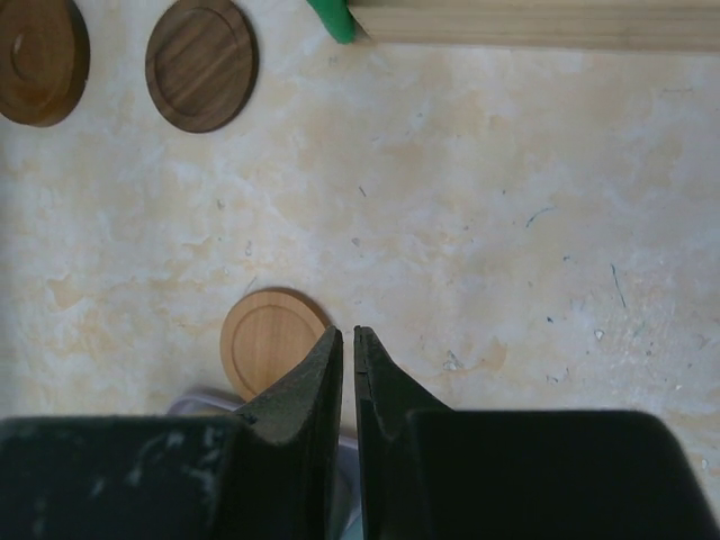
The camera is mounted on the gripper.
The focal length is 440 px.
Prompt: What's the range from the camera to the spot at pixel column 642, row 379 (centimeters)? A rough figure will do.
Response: It's about 23 cm away.

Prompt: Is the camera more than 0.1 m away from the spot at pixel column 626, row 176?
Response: Yes

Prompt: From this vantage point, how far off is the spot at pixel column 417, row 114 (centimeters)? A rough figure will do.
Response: About 26 cm.

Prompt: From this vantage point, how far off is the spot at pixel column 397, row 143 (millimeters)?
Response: Around 262 mm.

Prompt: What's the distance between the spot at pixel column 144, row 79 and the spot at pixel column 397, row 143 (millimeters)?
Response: The distance is about 198 mm.

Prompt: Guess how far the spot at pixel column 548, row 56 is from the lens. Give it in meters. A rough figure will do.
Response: 0.23 m from the camera.

